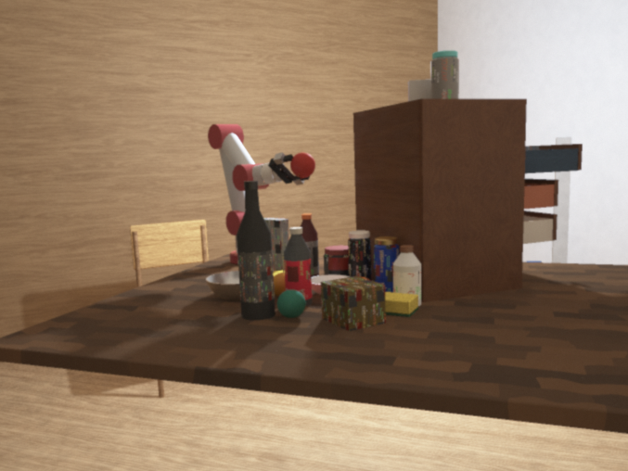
Q1. What distance is there between the ball near 291,303 and the bottle near 407,273?
A1. 1 foot

Q2. What distance is there between the box near 353,302 and the jar near 360,254?
A2. 1 foot

Q3. What distance is there between the spot at 493,262 and the spot at 376,275?
A3. 1 foot

